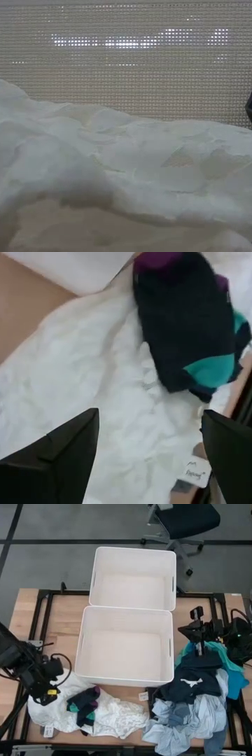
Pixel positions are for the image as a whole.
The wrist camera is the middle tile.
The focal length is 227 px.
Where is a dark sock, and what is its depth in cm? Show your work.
Position in the image: (190, 330)
Endpoints: (144, 338), (231, 306)
Span in pixels = sqrt((231 - 144)^2 + (338 - 306)^2) = 93 px
Real span: about 8.6 cm
Distance from the camera = focal length * real span / span in pixels = 227 * 8.6 / 93 = 21.0 cm
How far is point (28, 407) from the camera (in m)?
0.245
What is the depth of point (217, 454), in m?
0.086
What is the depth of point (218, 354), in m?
0.215
